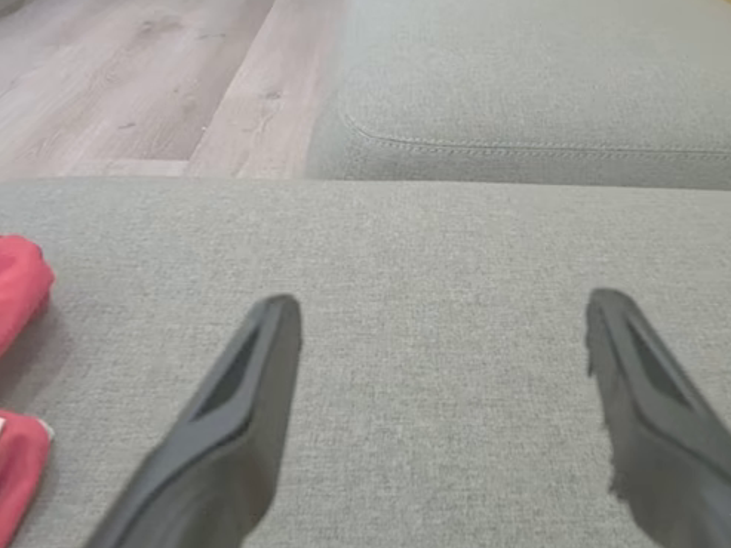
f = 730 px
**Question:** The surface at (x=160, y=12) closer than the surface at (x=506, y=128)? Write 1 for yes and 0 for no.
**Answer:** 0

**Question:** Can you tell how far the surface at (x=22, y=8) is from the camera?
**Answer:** 2.08 m.

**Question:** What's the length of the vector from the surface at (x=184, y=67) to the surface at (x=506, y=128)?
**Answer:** 1.28 m.

